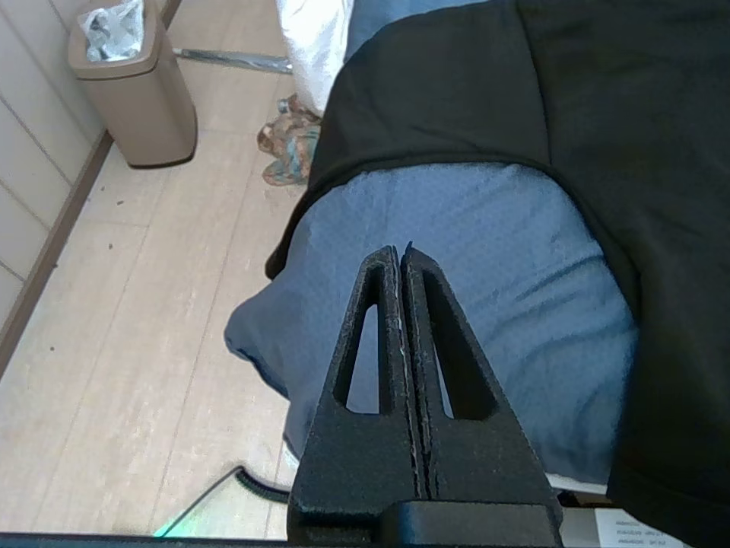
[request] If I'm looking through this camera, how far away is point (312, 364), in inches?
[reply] 17.9 in
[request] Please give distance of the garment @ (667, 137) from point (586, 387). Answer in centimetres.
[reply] 24.4 cm
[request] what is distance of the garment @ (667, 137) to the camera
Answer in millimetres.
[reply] 461 mm
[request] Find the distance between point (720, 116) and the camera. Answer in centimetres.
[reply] 47.4 cm
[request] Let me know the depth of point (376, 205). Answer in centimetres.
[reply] 45.3 cm
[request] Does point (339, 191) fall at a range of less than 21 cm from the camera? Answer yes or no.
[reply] No
